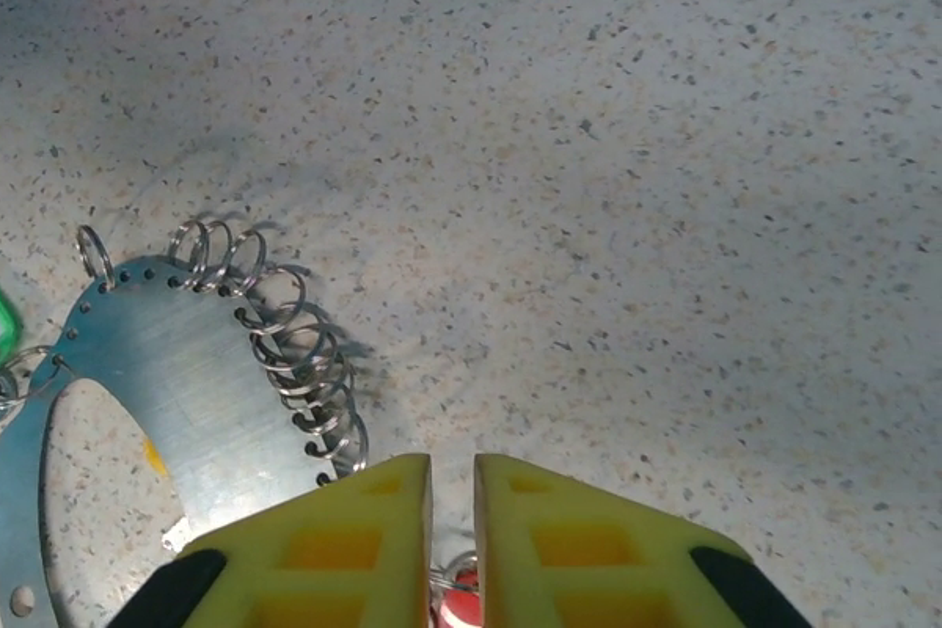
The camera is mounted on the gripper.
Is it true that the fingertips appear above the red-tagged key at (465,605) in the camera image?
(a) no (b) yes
b
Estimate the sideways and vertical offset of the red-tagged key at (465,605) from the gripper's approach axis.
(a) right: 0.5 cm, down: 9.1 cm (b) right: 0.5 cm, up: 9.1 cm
a
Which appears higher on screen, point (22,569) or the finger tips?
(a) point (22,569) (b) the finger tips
b
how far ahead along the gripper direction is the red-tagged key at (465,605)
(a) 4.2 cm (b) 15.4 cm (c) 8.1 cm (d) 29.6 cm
a
